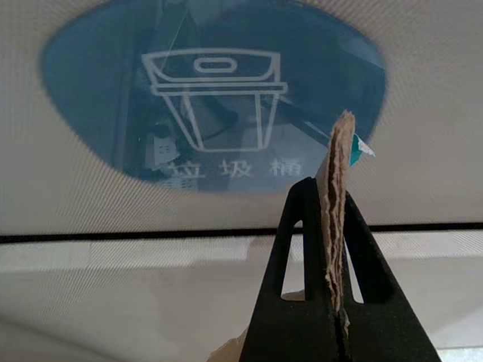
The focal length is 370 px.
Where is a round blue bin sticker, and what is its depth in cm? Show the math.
Position in the image: (105, 95)
Edge pixels: (48, 95), (384, 95)
Size in the image = 384 - 48 = 336 px
Real size ~ 11.0 cm
Distance from the camera = focal length * real size / size in the image = 370 * 11.0 / 336 = 12.1 cm
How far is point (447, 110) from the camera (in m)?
0.137
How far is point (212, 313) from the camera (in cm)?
31.9
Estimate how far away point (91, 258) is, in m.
0.209
